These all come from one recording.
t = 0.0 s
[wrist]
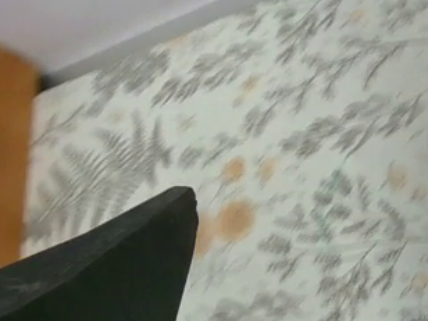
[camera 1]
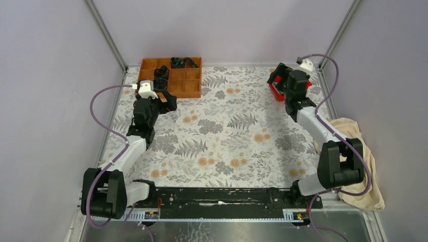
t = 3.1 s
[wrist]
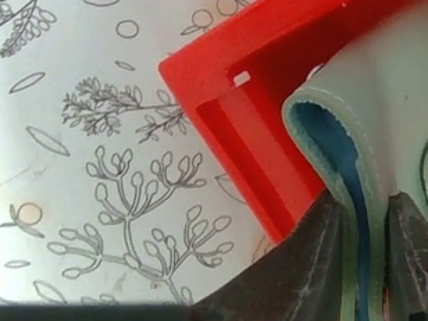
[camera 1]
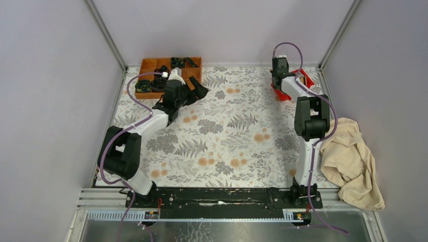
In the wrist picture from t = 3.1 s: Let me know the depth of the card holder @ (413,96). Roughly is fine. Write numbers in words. Fourteen centimetres.
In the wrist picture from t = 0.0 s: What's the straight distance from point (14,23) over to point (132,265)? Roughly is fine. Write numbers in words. Forty-nine centimetres.
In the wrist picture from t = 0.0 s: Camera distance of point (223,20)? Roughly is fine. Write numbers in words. Fifty-one centimetres.
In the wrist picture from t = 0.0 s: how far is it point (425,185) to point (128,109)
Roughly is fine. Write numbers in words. Twenty-seven centimetres.
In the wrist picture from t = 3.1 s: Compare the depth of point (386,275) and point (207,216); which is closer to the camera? Point (386,275).
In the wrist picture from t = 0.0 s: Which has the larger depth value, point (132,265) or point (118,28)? Point (118,28).
